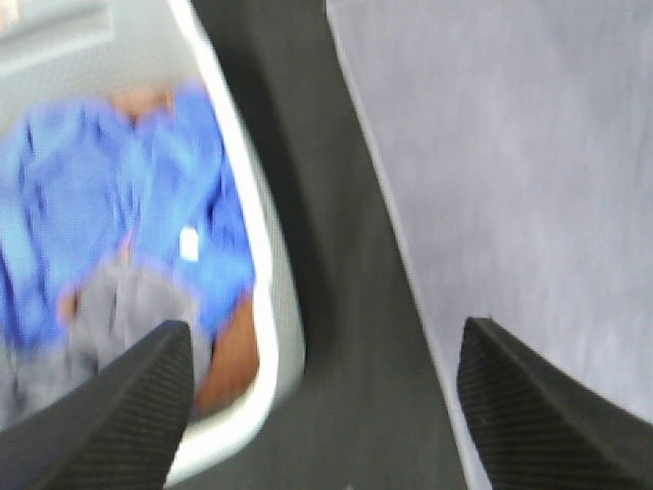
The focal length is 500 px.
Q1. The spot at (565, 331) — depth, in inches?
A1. It's about 17.6 inches away.

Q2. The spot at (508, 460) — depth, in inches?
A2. It's about 3.7 inches away.

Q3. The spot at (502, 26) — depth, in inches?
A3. It's about 21.4 inches away.

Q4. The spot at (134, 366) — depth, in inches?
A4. It's about 3.6 inches away.

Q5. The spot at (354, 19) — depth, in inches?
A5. It's about 22.4 inches away.

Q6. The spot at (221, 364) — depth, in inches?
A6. It's about 17.9 inches away.

